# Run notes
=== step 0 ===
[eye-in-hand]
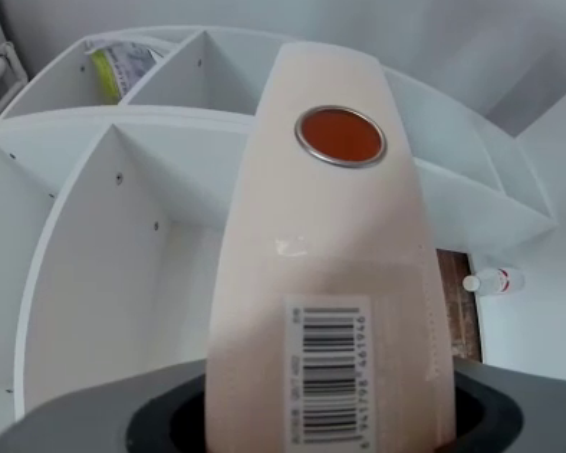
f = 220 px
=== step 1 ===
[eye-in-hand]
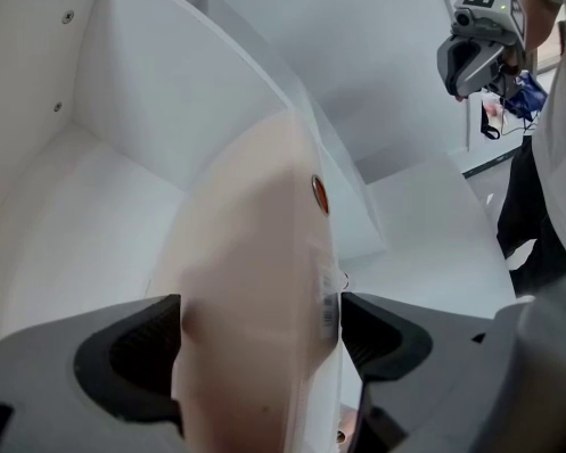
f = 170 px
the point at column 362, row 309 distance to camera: 8.0 cm
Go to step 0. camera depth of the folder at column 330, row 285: 7.7 cm
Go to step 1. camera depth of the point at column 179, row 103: 14.1 cm
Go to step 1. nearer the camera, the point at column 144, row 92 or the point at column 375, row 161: the point at column 144, row 92
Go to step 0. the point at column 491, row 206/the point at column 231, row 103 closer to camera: the point at column 491, row 206
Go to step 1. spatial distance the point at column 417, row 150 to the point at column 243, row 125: 94.4 cm
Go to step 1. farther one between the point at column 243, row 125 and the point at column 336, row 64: the point at column 336, row 64
